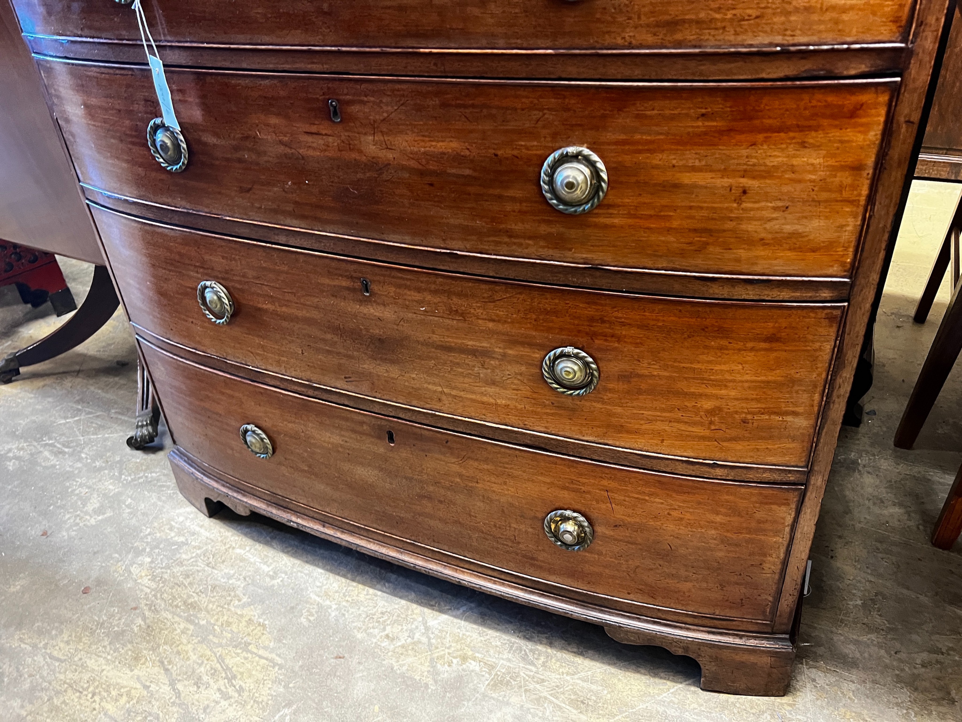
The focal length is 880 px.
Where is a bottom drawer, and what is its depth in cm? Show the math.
Pixel: (496, 499)
Endpoints: (164, 412), (780, 576)
Apparent size = sqrt((780 - 164)^2 + (576 - 412)^2) = 637 px
Physical size: about 81.8 cm
Depth = focal length * physical size / apparent size = 880 * 81.8 / 637 = 113.0 cm
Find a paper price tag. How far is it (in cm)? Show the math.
Pixel: (163, 92)
Endpoints: (152, 55), (173, 127)
Apparent size = sqrt((173 - 152)^2 + (127 - 55)^2) = 75 px
Physical size: about 8.6 cm
Depth = focal length * physical size / apparent size = 880 * 8.6 / 75 = 100.9 cm
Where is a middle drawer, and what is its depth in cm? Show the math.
Pixel: (493, 341)
Endpoints: (117, 277), (822, 398)
Apparent size = sqrt((822 - 117)^2 + (398 - 277)^2) = 715 px
Physical size: about 81.2 cm
Depth = focal length * physical size / apparent size = 880 * 81.2 / 715 = 99.9 cm
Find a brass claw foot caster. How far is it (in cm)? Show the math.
Pixel: (144, 411)
Endpoints: (141, 449), (142, 362)
Apparent size = sqrt((142 - 141)^2 + (449 - 362)^2) = 87 px
Physical size: about 16.4 cm
Depth = focal length * physical size / apparent size = 880 * 16.4 / 87 = 165.9 cm
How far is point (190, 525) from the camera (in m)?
1.464
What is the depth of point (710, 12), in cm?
76.5
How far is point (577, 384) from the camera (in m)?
0.966
